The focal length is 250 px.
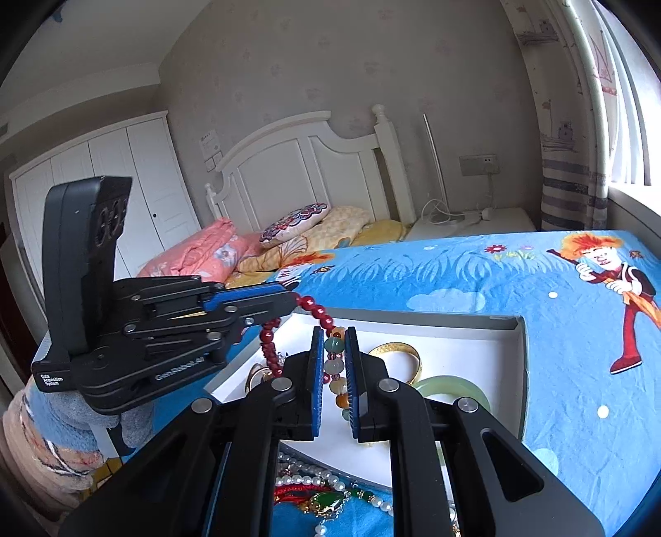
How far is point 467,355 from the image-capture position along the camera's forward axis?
0.694 feet

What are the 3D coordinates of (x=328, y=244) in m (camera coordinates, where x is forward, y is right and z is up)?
(1.021, -0.016, 0.115)

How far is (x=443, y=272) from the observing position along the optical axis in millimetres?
366

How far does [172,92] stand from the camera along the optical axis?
1597 mm

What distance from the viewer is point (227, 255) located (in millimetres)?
1226

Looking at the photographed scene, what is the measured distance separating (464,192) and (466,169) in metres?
0.107

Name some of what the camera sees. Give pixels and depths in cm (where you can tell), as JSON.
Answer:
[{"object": "gold bangle", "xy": [403, 357]}, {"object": "multicoloured bead bracelet", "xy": [336, 368]}, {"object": "bed", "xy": [455, 273], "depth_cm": 35.2}, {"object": "pale green jade bangle", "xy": [452, 388]}, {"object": "pearl strand", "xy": [308, 481]}, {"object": "green pendant", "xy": [326, 504]}]

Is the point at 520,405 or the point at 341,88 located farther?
the point at 341,88

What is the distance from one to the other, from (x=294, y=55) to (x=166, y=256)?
1307 mm

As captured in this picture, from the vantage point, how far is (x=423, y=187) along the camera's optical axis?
3.561ft

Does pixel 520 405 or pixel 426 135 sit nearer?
pixel 520 405

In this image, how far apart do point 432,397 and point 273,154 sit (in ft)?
4.911

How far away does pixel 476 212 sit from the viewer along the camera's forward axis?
959mm

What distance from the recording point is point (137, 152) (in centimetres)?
161.1

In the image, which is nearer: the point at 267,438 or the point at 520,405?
the point at 267,438

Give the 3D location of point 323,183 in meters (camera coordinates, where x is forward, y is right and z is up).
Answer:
(1.313, -0.049, 0.482)

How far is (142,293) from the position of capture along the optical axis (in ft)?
0.455

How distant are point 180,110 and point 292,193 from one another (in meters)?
1.535
